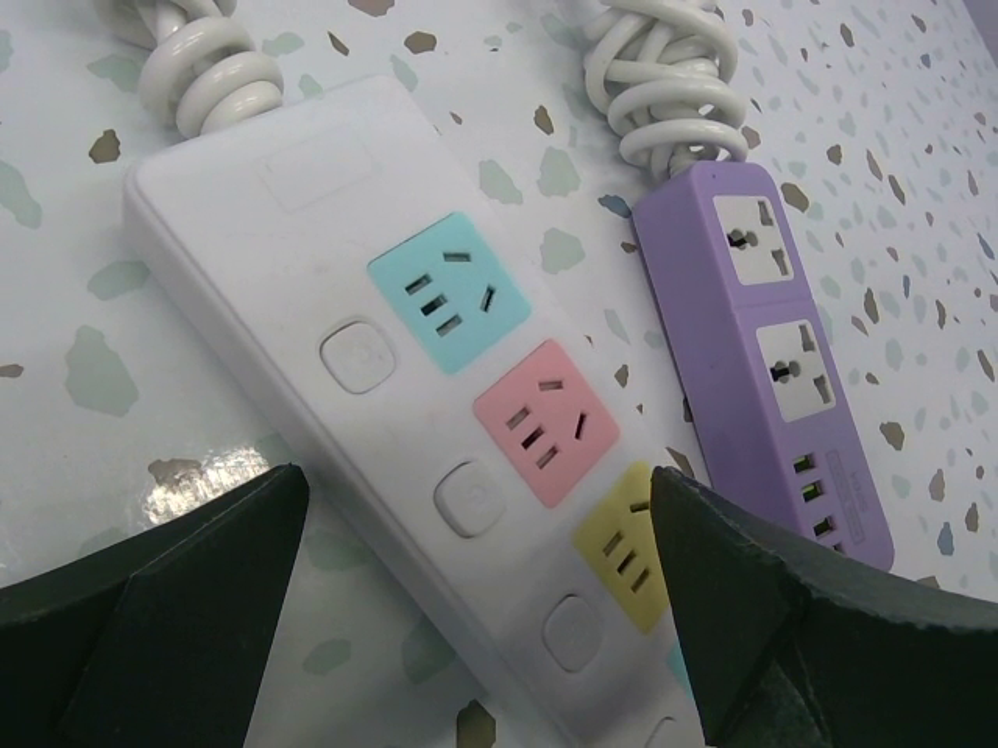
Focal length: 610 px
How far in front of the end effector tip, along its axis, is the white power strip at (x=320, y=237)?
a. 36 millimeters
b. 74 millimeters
a. 36 millimeters
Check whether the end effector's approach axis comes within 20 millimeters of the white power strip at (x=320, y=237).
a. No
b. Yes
a. No
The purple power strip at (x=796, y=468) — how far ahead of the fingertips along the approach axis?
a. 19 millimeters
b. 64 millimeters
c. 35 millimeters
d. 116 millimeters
c. 35 millimeters
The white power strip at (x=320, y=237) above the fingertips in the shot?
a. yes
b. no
a. yes
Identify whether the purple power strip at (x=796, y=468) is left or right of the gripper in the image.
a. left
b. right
b. right
